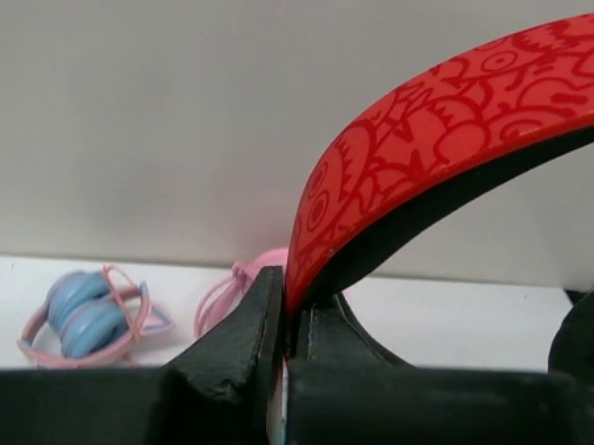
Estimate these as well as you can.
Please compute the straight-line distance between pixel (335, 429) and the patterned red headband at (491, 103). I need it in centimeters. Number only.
7.1
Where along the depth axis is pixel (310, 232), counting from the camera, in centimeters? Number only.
11.1
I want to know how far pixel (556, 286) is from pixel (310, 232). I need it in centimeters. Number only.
98.5
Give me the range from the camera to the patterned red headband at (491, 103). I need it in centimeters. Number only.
8.6
